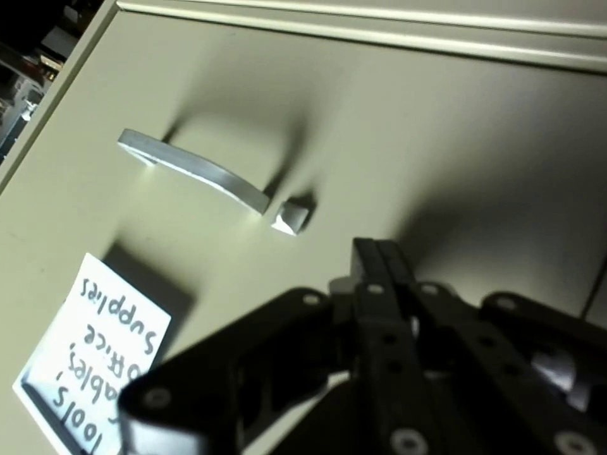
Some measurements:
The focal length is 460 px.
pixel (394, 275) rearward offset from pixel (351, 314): 2 centimeters
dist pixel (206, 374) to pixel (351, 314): 4 centimeters
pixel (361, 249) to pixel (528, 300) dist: 6 centimeters
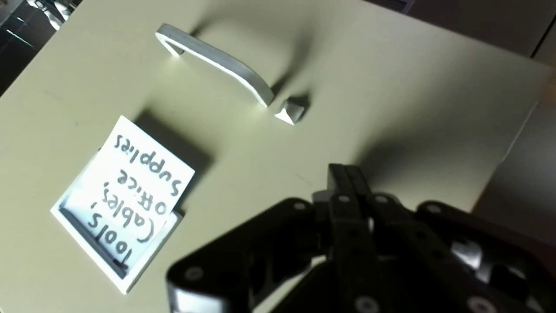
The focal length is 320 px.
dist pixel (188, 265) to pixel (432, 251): 7 centimeters
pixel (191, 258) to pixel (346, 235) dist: 5 centimeters
